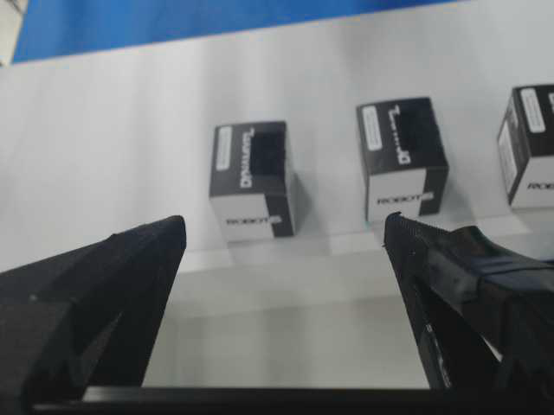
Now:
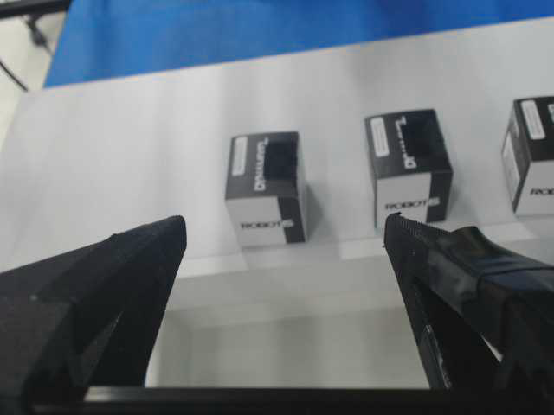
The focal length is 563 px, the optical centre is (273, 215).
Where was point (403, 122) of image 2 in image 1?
[397, 112]
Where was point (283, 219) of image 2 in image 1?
[270, 215]
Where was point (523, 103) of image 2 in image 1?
[522, 92]
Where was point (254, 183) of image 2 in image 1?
[239, 179]
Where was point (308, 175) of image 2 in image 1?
[296, 164]
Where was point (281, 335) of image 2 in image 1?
[269, 327]
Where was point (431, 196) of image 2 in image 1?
[425, 191]
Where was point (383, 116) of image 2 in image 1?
[375, 105]
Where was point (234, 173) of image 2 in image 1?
[218, 167]
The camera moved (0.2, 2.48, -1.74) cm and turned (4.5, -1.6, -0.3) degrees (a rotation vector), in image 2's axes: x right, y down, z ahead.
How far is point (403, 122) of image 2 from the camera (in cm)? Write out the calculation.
Same point in image 1: (397, 112)
Lens distortion: small
Without the rotation = (397, 112) rotated by (-4.5, 1.6, 0.3) degrees = (413, 157)
Parallax in y = 157 − 122 = 35 px
Pixels from centre = 157 − 215 = -58 px
Depth = (focal length × move down − pixels from centre × move ahead) ÷ parallax = (563 × 2.48 − (-58) × (-1.74)) ÷ 35 = (1396.24 − 100.92) ÷ 35 = 1295.32 ÷ 35 = 37.0 cm
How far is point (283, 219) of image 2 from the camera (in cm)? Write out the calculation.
Same point in image 1: (270, 215)
Lens distortion: small
Without the rotation = (270, 215) rotated by (-4.5, 1.6, 0.3) degrees = (286, 259)
Parallax in y = 259 − 219 = 40 px
Pixels from centre = 259 − 215 = 44 px
Depth = (focal length × move down − pixels from centre × move ahead) ÷ parallax = (563 × 2.48 − 44 × (-1.74)) ÷ 40 = (1396.24 − (-76.56)) ÷ 40 = 1472.8 ÷ 40 = 36.8 cm
